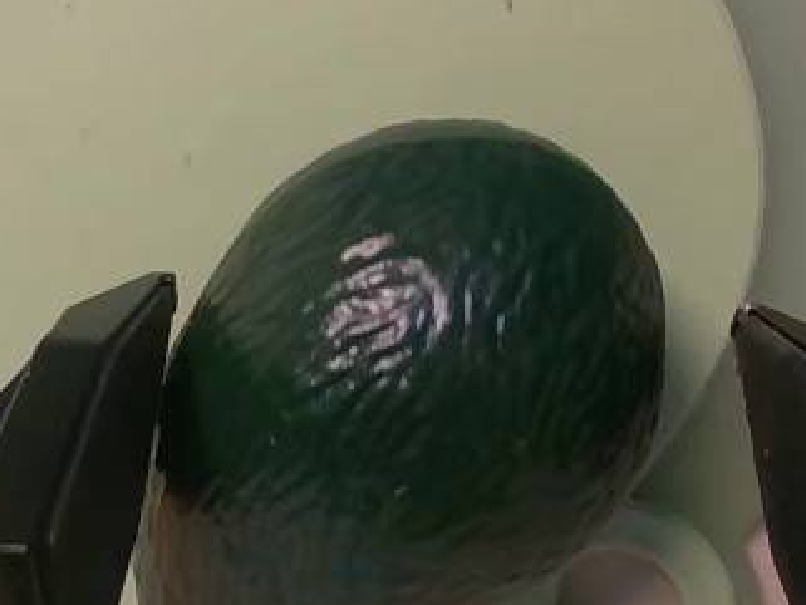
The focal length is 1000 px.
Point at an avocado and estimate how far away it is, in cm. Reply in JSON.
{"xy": [397, 448], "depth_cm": 9.4}
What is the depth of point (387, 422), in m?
0.09
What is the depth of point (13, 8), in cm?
17.1
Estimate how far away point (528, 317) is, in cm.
9.2
